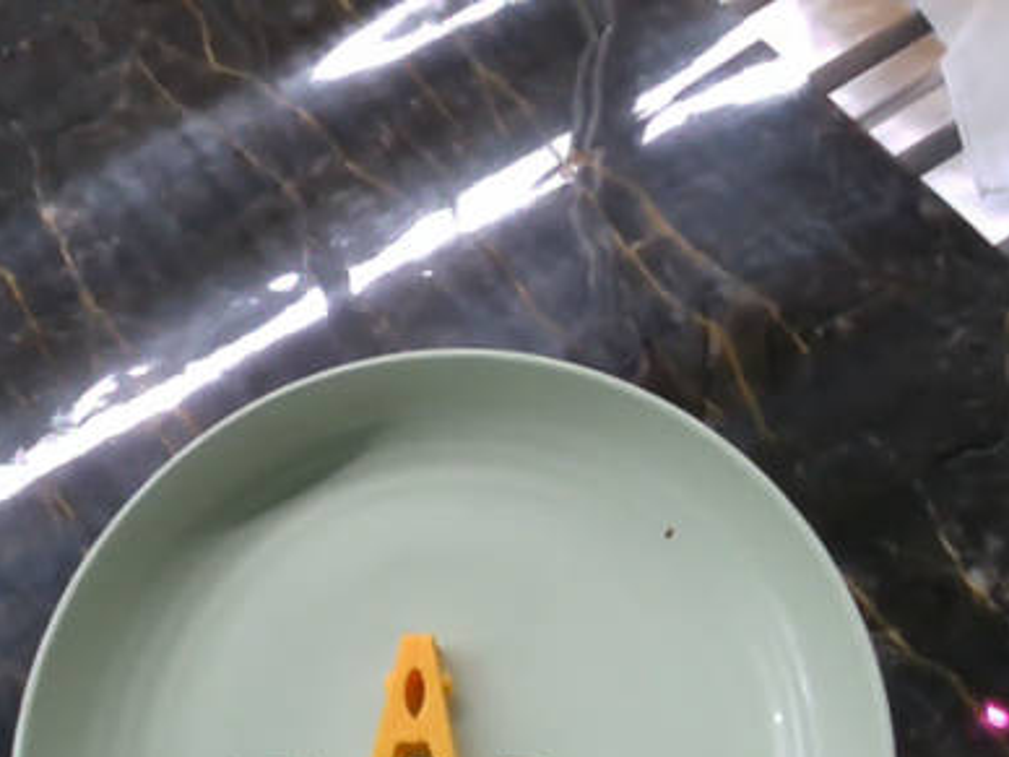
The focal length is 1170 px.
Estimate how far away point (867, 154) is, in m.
0.346
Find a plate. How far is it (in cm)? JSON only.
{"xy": [466, 495], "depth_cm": 31.3}
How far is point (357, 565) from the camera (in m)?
0.311
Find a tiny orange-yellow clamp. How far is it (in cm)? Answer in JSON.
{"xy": [414, 737], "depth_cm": 27.9}
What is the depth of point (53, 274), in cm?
37.4
